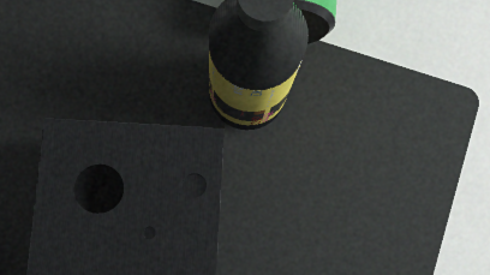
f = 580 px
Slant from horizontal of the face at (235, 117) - 90 degrees
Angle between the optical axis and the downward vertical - 14 degrees
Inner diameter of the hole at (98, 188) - 0.033 metres
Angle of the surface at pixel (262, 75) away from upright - 26 degrees
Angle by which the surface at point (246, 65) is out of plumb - 28 degrees
